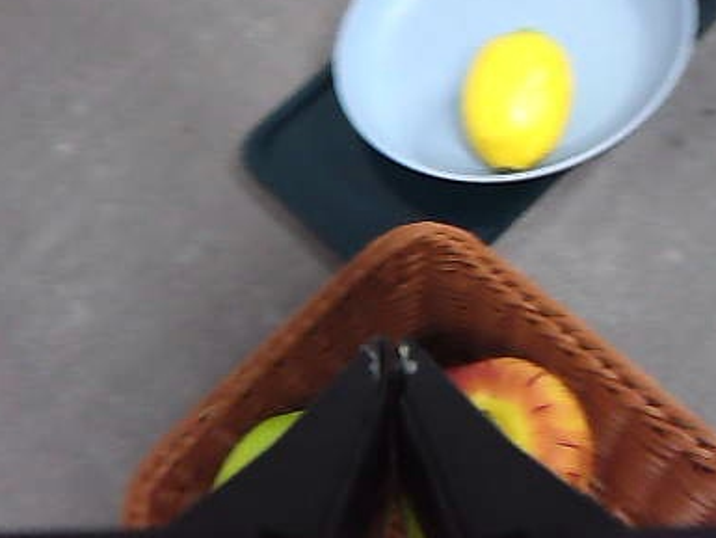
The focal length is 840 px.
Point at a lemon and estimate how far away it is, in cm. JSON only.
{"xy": [519, 84], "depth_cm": 43.0}
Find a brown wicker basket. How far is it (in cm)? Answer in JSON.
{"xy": [424, 283], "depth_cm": 40.7}
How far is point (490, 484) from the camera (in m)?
0.087
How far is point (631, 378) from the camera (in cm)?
33.9
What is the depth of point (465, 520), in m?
0.080
